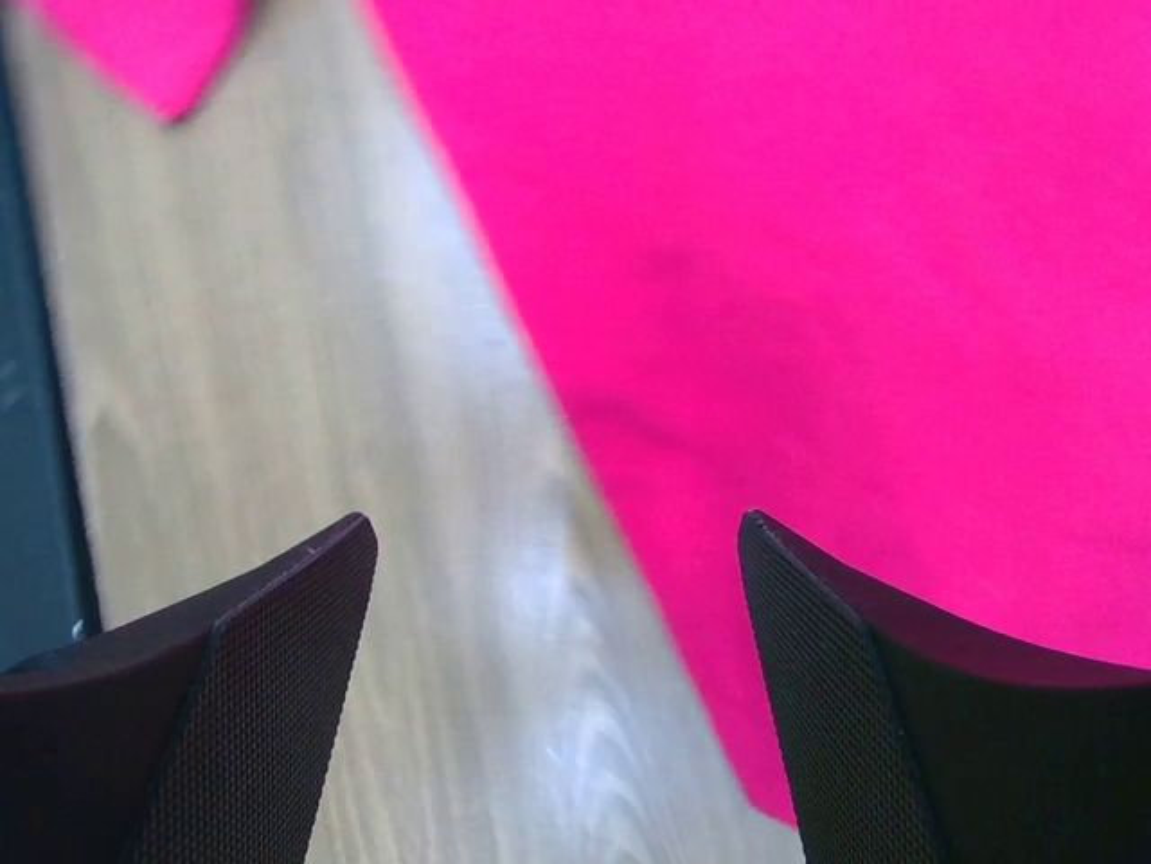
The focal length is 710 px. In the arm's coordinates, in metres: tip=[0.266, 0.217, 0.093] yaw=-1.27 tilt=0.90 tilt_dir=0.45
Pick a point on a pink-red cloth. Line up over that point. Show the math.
Pink-red cloth: pixel (820, 247)
Spot straight below the gripper: (608, 499)
Offset right in the picture ≈ 0.066 m
Offset up in the picture ≈ 0.076 m
Picture right, in the arm's axes = (cos(yaw), sin(yaw)) = (cos(-1.27), sin(-1.27)) = (0.296, -0.955)
Picture up, in the arm's axes = (-sin(yaw), cos(yaw)) = (0.955, 0.296)
Move = offset right × picture right + offset up × picture up = 0.066 × (0.296, -0.955) + 0.076 × (0.955, 0.296) = (0.092, -0.041) m
Goal = tip + move = (0.266, 0.217) + (0.092, -0.041) = (0.358, 0.176) m
Distance to move = √(0.092² + (-0.041)²) = 0.101 m
Lined up already (within 0.02 m)? 0.101 ≥ 0.02, so no
